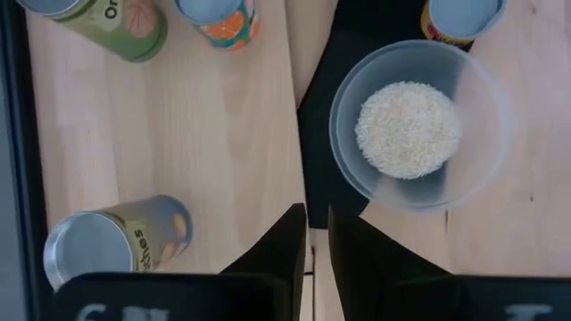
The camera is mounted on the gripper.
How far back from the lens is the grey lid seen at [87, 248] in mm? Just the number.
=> 199
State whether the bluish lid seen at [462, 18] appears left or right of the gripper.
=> right
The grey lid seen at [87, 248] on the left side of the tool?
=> yes
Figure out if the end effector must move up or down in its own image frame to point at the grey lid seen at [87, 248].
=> down
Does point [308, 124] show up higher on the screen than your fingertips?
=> yes
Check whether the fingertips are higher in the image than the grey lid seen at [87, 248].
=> yes
